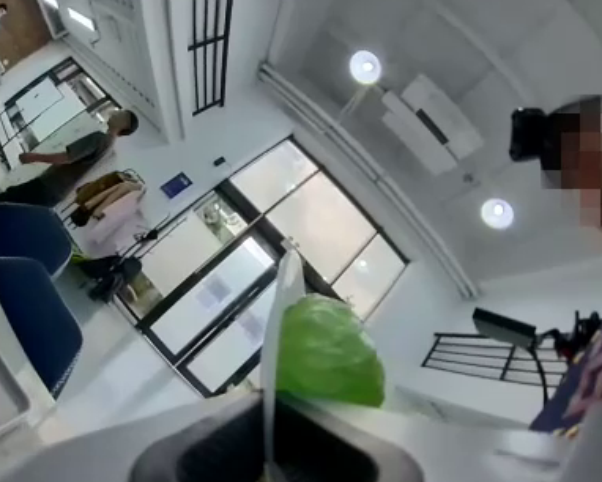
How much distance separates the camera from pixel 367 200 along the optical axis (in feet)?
16.474

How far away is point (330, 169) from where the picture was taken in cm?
515.4

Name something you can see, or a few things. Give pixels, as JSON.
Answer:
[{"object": "cabbage", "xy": [330, 353]}]

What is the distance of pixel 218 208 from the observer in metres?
4.092

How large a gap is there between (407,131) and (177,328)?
16.958 feet

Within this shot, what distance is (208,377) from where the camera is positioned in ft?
10.557

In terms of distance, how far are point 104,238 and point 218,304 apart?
207.6cm

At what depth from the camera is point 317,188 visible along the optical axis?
4.973m

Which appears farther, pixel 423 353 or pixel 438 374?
pixel 423 353

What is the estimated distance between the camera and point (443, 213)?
5122mm

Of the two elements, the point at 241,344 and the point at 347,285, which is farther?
the point at 347,285

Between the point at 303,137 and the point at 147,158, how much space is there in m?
3.135

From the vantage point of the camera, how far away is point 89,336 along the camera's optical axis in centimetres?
249.1

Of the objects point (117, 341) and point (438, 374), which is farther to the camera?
point (438, 374)

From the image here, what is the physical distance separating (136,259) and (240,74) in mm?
3959

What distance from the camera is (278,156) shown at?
4.886 m

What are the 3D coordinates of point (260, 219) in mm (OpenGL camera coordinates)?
(-720, 397, -4304)

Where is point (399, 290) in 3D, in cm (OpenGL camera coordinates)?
(198.4, -95.0, -461.4)
